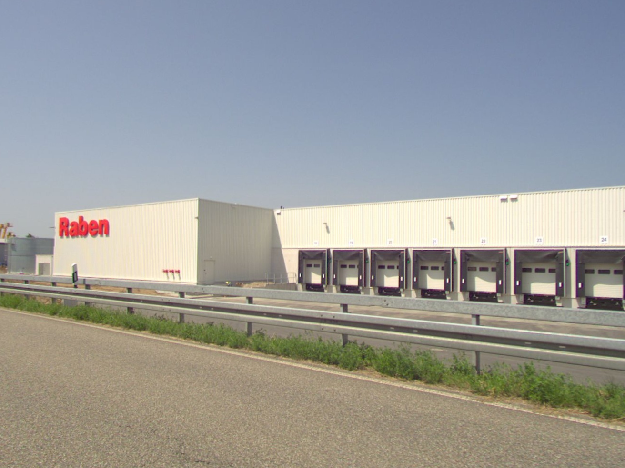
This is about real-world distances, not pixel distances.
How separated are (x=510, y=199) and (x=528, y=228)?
2581mm

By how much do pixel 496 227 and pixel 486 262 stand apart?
2844 mm

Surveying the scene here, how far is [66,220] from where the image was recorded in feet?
177

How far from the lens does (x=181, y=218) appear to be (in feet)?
141

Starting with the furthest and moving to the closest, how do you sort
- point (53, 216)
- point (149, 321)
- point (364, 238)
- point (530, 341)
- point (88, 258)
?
1. point (53, 216)
2. point (88, 258)
3. point (364, 238)
4. point (149, 321)
5. point (530, 341)

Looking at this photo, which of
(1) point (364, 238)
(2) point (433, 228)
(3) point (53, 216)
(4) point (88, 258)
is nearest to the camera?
(2) point (433, 228)

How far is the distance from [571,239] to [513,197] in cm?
503

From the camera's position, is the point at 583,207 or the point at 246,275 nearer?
the point at 583,207

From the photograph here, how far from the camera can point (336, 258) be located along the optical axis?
45753mm

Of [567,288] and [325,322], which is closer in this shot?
[325,322]

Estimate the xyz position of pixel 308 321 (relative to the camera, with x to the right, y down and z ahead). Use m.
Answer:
(-0.22, 4.57, 25.50)

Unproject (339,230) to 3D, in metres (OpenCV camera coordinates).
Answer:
(2.55, -0.34, 46.67)

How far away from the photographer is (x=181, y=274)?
1683 inches

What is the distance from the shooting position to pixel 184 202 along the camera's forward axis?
141 ft

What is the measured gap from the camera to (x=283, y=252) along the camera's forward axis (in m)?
49.9

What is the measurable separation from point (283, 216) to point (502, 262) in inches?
869

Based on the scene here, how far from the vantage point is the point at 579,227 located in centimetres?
3592

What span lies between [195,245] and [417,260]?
19540mm

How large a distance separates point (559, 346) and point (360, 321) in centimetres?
973

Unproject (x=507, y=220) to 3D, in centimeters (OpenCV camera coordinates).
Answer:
(1514, -100, 3850)

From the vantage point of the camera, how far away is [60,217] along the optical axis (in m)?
54.7

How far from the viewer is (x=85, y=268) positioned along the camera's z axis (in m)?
51.3

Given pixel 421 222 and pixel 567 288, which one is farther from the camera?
pixel 421 222
